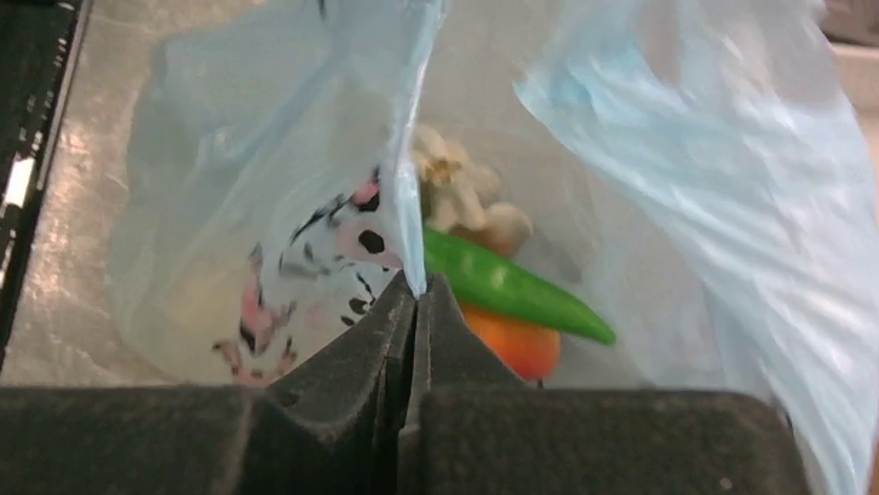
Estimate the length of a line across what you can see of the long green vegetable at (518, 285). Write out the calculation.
Actual size ≈ 2.7 cm
Endpoints: (506, 314), (526, 270)
Size in pixels = √((526 - 506)² + (314 - 270)²) = 48 px
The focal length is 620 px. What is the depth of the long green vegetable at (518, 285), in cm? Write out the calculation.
Depth = focal length · actual size / size in pixels = 620 · 2.7 / 48 = 34.9 cm
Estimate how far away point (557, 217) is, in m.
0.408
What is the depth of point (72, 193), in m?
0.370
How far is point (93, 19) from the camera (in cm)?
40.1
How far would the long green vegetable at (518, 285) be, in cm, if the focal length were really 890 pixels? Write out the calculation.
Depth = focal length · actual size / size in pixels = 890 · 2.7 / 48 = 50.1 cm
